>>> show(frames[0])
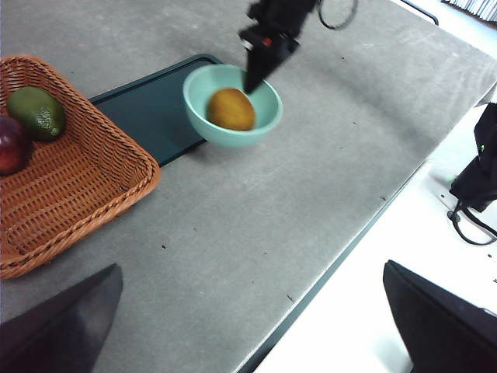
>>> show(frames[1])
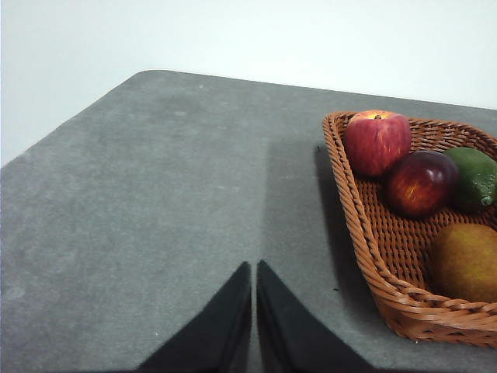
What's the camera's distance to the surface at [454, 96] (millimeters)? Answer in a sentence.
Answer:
The image puts the surface at [454, 96] at a depth of 706 mm.
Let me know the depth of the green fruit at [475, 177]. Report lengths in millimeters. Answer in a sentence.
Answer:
Along the camera's viewing axis, the green fruit at [475, 177] is 332 mm out.
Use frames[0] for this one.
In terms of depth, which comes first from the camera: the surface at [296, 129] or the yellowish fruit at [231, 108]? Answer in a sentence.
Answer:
Of the surface at [296, 129] and the yellowish fruit at [231, 108], the lower depth value goes to the yellowish fruit at [231, 108].
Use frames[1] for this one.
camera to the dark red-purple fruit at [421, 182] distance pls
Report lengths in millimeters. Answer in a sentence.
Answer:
Seen from the camera, the dark red-purple fruit at [421, 182] lies at a depth of 312 mm.
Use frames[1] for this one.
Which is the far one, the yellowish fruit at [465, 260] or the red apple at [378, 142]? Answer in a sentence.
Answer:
Comparing the yellowish fruit at [465, 260] with the red apple at [378, 142], the object at greater depth is the red apple.
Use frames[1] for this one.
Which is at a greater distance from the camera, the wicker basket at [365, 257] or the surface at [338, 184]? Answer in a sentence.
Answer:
When the wicker basket at [365, 257] and the surface at [338, 184] are compared by camera distance, the farther is the surface at [338, 184].
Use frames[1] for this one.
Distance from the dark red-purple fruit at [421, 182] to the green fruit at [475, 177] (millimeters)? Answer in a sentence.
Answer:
The distance separating the green fruit at [475, 177] and the dark red-purple fruit at [421, 182] is roughly 63 mm.
